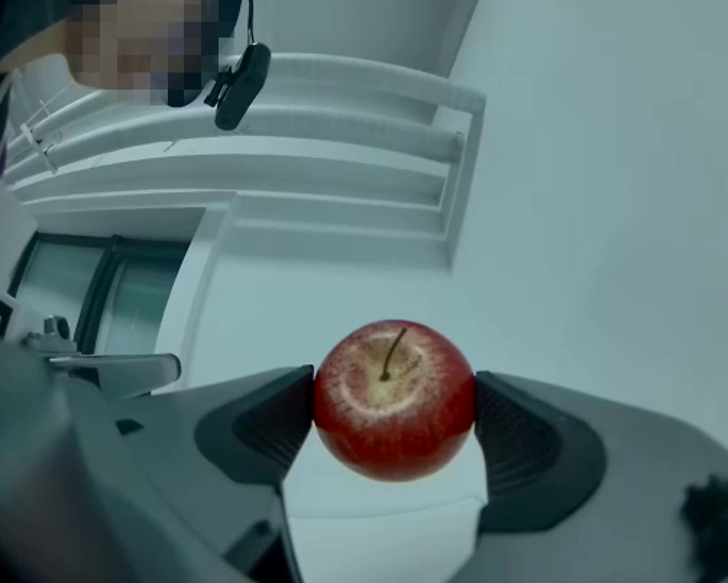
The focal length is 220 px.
the apple located at column 394, row 398 camera depth	0.073 meters
the spot at pixel column 579, row 356 depth	0.280 meters
depth order the spot at pixel column 364, row 96 vs the spot at pixel column 447, row 411 - farther	the spot at pixel column 364, row 96
the apple located at column 394, row 398–the spot at pixel column 560, row 119 distance	0.576 meters
camera range to the spot at pixel column 472, row 382	0.079 meters
line length the spot at pixel column 579, row 356 to the spot at pixel column 447, row 411	0.417 meters
